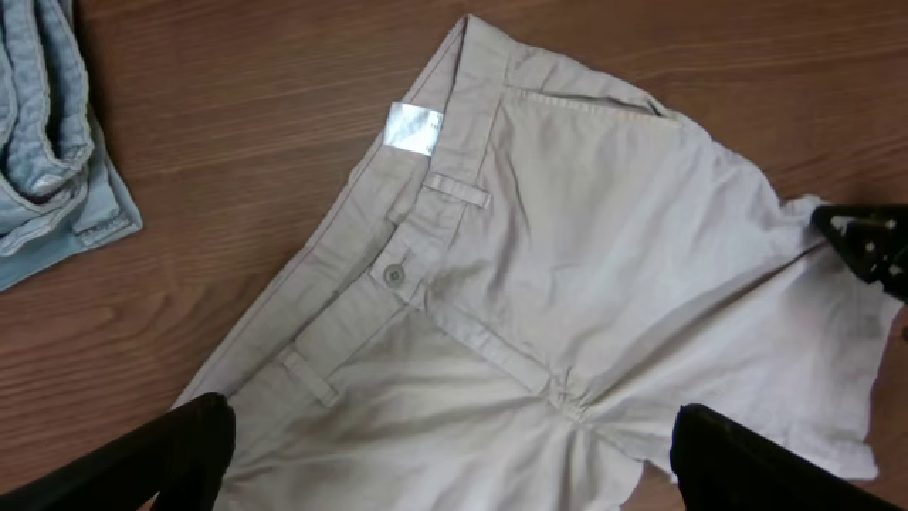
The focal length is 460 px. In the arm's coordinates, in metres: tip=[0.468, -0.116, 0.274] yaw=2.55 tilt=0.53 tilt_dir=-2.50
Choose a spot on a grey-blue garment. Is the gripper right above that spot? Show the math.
Grey-blue garment: pixel (67, 206)
Where the gripper would land: (389, 311)
Gap right in the picture ≈ -0.210 m
Gap up in the picture ≈ 0.071 m
Picture right, in the arm's axes = (cos(yaw), sin(yaw)) = (cos(2.55), sin(2.55)) = (-0.830, 0.558)
Picture up, in the arm's axes = (-sin(yaw), cos(yaw)) = (-0.558, -0.830)
Move = gap right * picture right + gap up * picture up = -0.210 * (-0.830, 0.558) + 0.071 * (-0.558, -0.830) = (0.135, -0.176) m
Target = tip + move = (0.468, -0.116) + (0.135, -0.176) = (0.603, -0.292) m
Distance to move = sqrt(0.135^2 + (-0.176)^2) = 0.222 m
Lined up (within 0.02 m)? 0.222 >= 0.02, so no
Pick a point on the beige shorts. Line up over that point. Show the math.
Beige shorts: pixel (559, 278)
Where the gripper would land: (389, 311)
Gap right in the picture ≈ 0.149 m
Gap up in the picture ≈ 0.028 m
Picture right, in the arm's axes = (cos(yaw), sin(yaw)) = (cos(2.55), sin(2.55)) = (-0.830, 0.558)
Picture up, in the arm's axes = (-sin(yaw), cos(yaw)) = (-0.558, -0.830)
Move = gap right * picture right + gap up * picture up = 0.149 * (-0.830, 0.558) + 0.028 * (-0.558, -0.830) = (-0.139, 0.060) m
Target = tip + move = (0.468, -0.116) + (-0.139, 0.060) = (0.329, -0.056) m
Distance to move = sqrt((-0.139)^2 + 0.060^2) = 0.151 m
Already lined up (within 0.02 m)? 0.151 >= 0.02, so no
